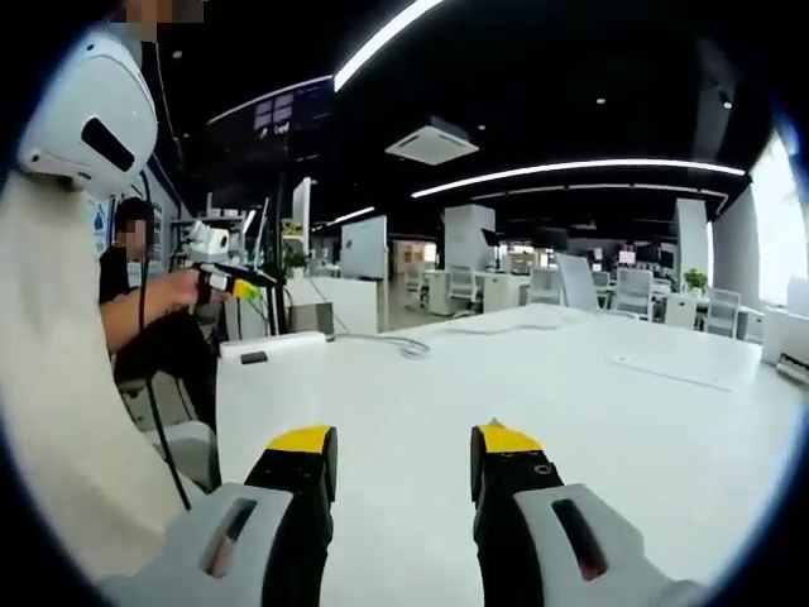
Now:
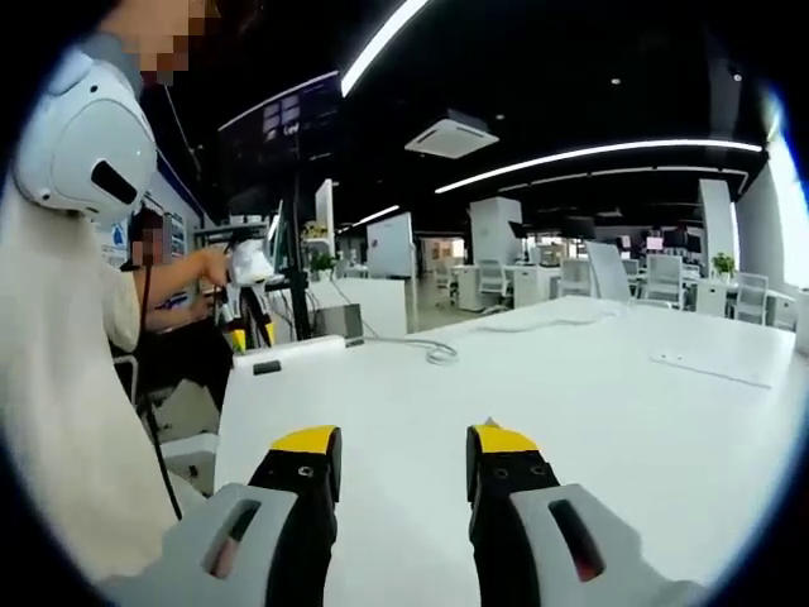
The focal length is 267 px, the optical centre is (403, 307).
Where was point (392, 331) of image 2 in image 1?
[364, 330]
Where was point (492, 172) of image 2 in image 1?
[469, 180]
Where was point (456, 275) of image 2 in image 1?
[427, 278]
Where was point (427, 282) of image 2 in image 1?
[398, 285]
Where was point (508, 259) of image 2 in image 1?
[479, 266]
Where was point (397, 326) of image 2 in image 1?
[369, 325]
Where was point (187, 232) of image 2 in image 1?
[164, 222]
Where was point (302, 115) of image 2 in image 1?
[294, 115]
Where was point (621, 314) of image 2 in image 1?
[589, 322]
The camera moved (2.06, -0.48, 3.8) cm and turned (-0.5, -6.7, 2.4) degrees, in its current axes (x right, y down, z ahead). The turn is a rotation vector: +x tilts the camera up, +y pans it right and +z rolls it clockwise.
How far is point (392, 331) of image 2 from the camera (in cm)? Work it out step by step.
In image 1: (364, 330)
Lens distortion: small
Corrected for the turn = (364, 330) rotated by (0.5, 6.7, -2.4) degrees = (396, 328)
Shift in x = 396 - 392 = 4 px, too small to triangulate
Depth by eye ≈ 215.0 cm
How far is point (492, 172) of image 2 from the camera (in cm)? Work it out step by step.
In image 1: (469, 180)
Lens distortion: too large to triangulate
Depth by eye ≈ 407.6 cm
